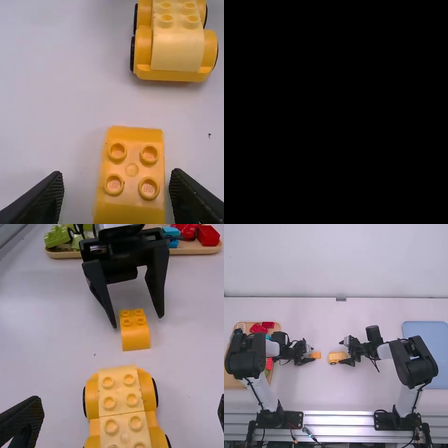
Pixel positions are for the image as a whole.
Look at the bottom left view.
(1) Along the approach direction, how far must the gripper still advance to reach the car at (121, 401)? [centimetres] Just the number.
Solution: 2.8
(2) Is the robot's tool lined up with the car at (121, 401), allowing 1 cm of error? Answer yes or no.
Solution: no
